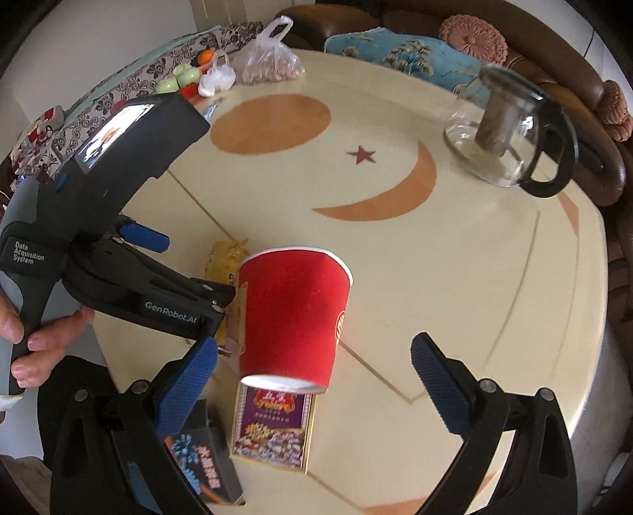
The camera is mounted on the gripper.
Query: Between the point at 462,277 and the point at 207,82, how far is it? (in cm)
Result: ~58.5 centimeters
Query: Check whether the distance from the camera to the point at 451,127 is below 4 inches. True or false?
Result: false
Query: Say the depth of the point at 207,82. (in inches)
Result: Somewhere near 14.9 inches.
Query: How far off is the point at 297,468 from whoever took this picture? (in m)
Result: The depth is 0.131 meters.
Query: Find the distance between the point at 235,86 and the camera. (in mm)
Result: About 425 millimeters from the camera.
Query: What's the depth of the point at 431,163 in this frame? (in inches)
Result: I'd estimate 10.7 inches.
